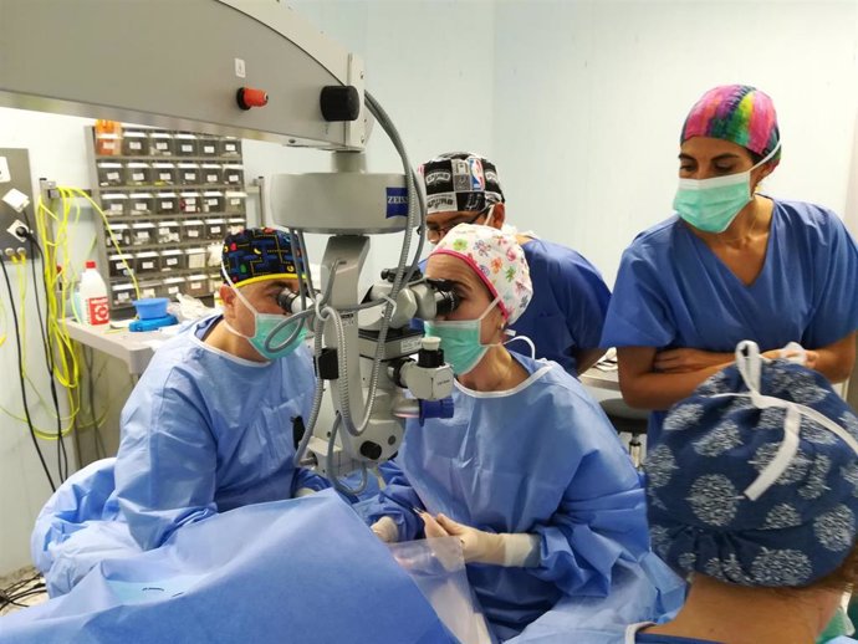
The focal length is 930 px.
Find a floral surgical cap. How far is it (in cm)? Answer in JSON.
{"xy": [493, 264], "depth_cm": 138.7}
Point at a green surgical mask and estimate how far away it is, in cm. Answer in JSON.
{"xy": [715, 198], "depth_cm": 150.1}
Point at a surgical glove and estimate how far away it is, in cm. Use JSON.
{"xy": [486, 543], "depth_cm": 131.1}
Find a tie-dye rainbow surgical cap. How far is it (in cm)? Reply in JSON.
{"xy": [735, 118], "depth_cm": 145.5}
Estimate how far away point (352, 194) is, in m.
0.994
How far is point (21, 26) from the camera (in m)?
0.780
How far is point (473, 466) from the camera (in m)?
1.423
